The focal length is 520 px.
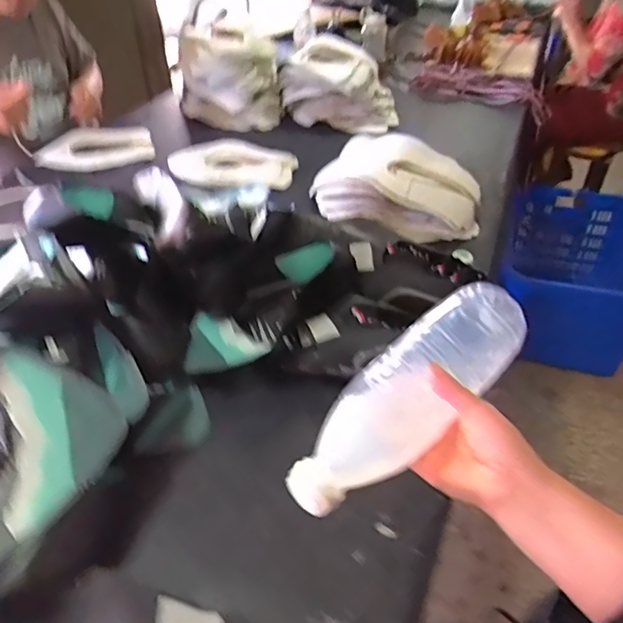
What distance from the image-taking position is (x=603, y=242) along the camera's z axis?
184.6 cm

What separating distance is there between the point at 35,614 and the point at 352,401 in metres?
0.321

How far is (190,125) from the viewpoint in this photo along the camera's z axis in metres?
1.424

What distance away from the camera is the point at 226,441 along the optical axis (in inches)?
24.48

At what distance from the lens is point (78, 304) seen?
1.656ft

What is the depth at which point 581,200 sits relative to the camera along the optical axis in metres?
1.819

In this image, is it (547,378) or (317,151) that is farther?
(547,378)

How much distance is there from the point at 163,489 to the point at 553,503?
38.2 centimetres

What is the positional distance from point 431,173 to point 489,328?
0.639 m

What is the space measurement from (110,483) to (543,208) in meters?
1.838

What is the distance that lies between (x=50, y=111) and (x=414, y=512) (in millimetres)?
1324

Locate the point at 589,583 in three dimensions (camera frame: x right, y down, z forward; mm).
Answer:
(169, 166, 317)

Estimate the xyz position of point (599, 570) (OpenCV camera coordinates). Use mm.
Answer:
(174, 156, 313)

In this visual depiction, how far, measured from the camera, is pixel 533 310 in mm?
1582

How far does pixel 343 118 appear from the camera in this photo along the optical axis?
1.399 m

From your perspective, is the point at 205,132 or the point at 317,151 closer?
the point at 317,151

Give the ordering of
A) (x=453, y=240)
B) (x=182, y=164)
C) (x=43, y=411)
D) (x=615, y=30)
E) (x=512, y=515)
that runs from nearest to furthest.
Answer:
(x=512, y=515) < (x=43, y=411) < (x=453, y=240) < (x=182, y=164) < (x=615, y=30)

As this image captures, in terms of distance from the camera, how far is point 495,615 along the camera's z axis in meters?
1.079

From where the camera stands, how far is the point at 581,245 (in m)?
1.920

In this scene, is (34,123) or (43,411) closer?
(43,411)

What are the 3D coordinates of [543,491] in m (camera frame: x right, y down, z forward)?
(0.150, 0.116, 0.335)

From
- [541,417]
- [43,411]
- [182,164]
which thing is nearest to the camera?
[43,411]

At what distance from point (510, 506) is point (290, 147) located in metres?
1.119
